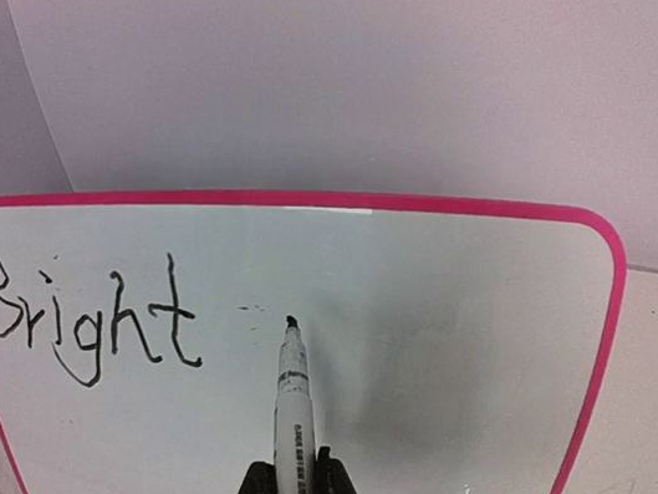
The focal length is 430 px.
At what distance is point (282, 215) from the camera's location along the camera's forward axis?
0.510 ft

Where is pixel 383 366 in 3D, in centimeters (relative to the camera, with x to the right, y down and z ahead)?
(2.2, 4.6, 16.2)

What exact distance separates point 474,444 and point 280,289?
0.347ft

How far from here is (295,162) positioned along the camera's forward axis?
606 millimetres

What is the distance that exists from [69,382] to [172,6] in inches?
20.04

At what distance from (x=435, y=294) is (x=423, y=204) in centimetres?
3.3

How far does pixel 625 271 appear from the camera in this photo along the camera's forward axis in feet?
0.454

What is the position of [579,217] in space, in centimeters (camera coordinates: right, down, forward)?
(9.2, -1.2, 13.9)

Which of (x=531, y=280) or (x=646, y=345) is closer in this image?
(x=531, y=280)

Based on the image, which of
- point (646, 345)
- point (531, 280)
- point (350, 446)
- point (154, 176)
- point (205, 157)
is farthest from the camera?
point (154, 176)

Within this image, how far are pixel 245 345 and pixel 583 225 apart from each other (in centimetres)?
14.0

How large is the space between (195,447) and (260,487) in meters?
0.133

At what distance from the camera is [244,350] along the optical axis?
0.557 ft

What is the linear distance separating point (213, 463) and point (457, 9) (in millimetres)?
468

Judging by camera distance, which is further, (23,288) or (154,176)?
(154,176)

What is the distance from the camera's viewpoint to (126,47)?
1.825 feet

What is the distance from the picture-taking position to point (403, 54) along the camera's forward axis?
0.458 meters

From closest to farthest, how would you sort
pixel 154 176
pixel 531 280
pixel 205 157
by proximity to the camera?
pixel 531 280 < pixel 205 157 < pixel 154 176

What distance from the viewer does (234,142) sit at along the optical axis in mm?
615

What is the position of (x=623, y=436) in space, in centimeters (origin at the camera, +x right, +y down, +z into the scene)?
(28.2, 17.2, 31.3)

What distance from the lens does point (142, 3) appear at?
0.501 meters

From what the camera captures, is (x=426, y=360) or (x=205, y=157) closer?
(x=426, y=360)

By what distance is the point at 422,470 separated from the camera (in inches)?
6.66
